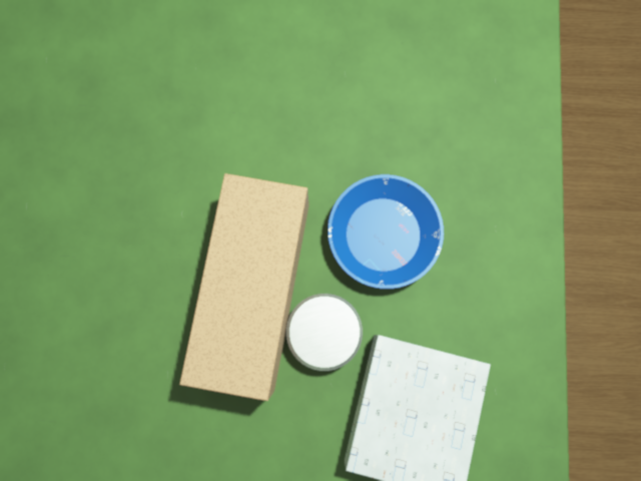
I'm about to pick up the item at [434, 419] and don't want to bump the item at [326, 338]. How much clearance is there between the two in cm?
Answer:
around 1.5 centimetres
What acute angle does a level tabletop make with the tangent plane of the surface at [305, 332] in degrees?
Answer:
around 0 degrees
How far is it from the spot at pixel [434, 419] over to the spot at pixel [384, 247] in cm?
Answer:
around 20.0 centimetres
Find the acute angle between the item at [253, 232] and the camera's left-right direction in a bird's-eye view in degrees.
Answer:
around 80 degrees
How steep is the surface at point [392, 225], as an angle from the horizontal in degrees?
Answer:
around 0 degrees
